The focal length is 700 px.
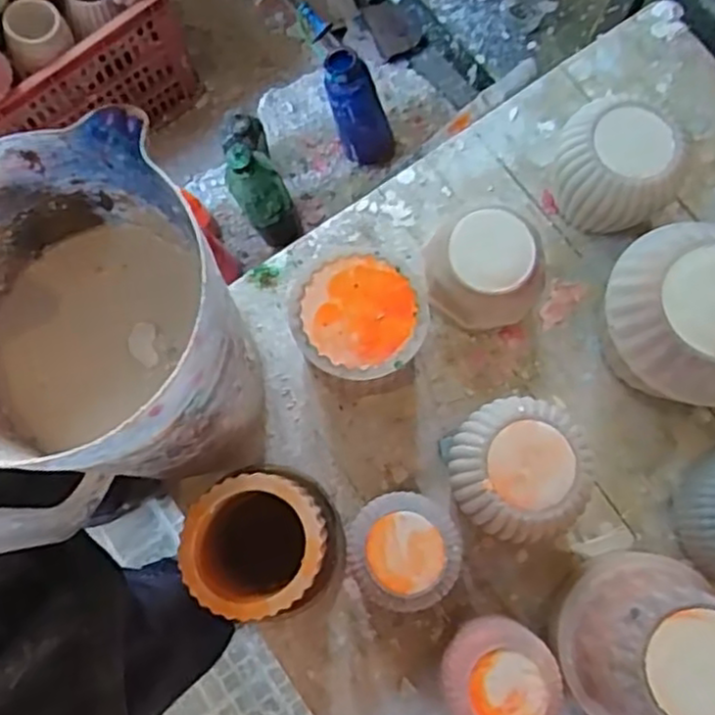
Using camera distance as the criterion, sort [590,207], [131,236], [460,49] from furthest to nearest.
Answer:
[460,49] → [590,207] → [131,236]

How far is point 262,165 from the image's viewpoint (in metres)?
0.810

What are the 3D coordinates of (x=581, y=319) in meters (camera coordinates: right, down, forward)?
(0.181, -0.030, 0.569)

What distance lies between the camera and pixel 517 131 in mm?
608

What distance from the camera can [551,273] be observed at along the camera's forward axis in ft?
1.895

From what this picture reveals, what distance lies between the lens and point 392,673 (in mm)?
507

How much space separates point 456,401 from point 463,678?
8.01 inches

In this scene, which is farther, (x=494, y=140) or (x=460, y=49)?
(x=460, y=49)

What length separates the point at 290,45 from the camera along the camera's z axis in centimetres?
142.7

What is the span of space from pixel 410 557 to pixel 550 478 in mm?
104

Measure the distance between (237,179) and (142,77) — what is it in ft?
1.987

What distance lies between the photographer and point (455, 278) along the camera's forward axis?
50.3cm

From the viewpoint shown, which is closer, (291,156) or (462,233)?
(462,233)

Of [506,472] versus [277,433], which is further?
[277,433]

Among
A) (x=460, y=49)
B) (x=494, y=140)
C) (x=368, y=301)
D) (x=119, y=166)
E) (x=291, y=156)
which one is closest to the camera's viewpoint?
(x=119, y=166)

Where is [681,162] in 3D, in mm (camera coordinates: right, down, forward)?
(233, -140, 506)

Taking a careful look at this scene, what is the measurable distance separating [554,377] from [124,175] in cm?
35.6

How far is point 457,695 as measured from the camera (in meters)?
0.434

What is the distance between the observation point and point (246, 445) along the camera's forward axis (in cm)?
53.6

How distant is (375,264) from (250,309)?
0.437ft

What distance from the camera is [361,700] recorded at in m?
0.503

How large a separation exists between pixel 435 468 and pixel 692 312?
213 mm

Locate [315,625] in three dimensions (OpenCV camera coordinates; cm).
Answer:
(-3.1, 19.7, 51.7)
